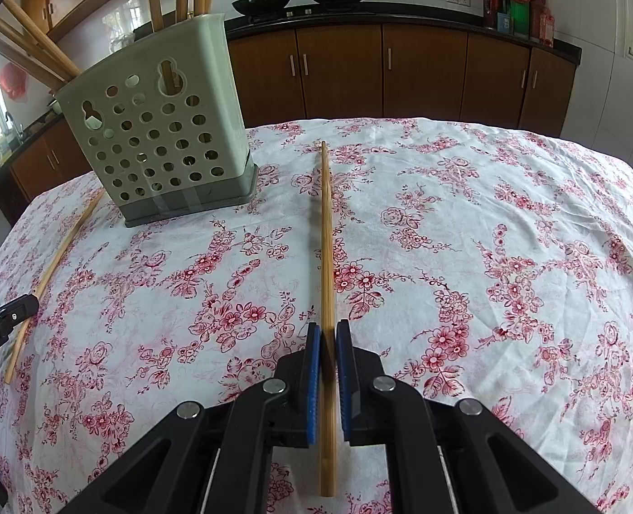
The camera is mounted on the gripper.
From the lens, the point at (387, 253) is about 6.5 inches away.
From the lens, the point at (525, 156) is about 9.4 inches away.
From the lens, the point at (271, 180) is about 9.1 inches away.
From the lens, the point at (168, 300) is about 6.2 inches away.
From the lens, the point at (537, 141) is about 10.5 inches away.
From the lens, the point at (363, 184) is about 8.4 inches away.
